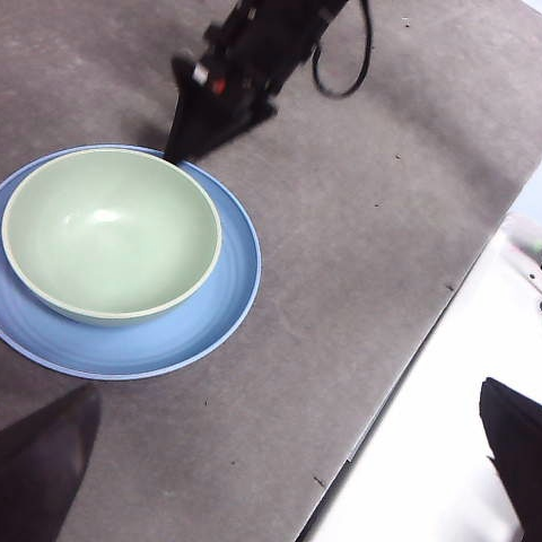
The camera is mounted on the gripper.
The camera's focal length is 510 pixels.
The bowl at (111, 232) right of the gripper? Return a boolean.
=> False
Along the gripper's forward direction, how far do the fingertips have left to the bowl at (111, 232)? Report lengths in centimetres.
=> 28.1 cm.
